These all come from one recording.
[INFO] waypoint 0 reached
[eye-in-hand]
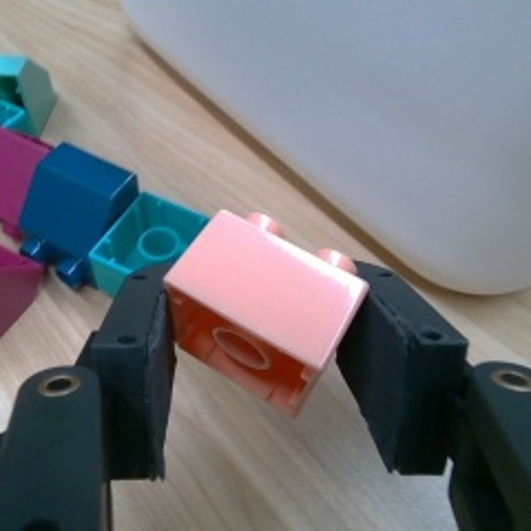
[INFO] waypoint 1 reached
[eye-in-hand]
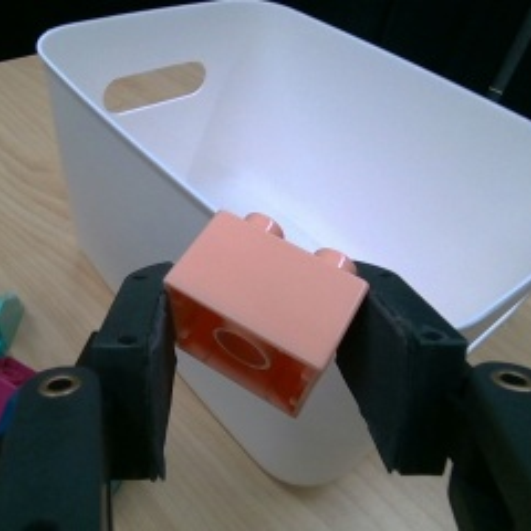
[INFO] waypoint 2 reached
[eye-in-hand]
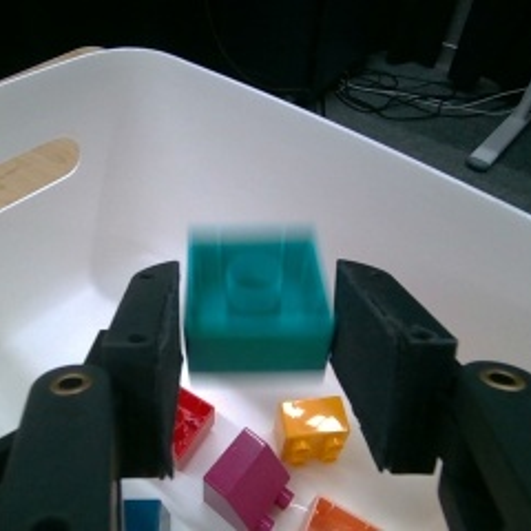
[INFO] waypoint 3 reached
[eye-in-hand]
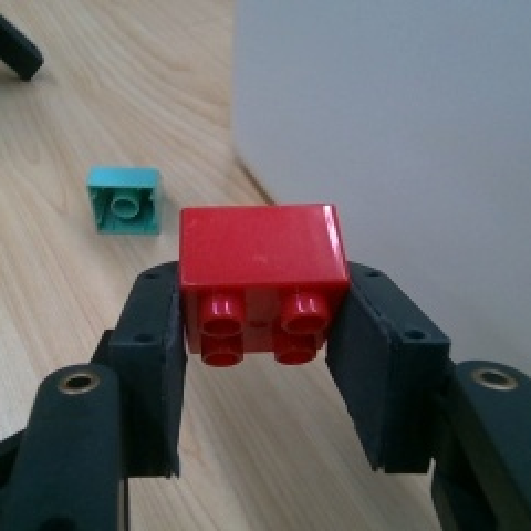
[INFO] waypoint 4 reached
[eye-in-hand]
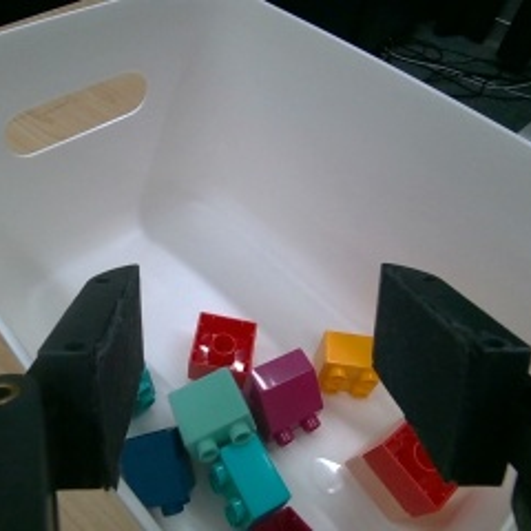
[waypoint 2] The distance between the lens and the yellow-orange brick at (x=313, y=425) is 8.9 inches.
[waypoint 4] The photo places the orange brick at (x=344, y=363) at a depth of 9.4 inches.
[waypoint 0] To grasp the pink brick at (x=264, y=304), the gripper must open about 1.2 inches.
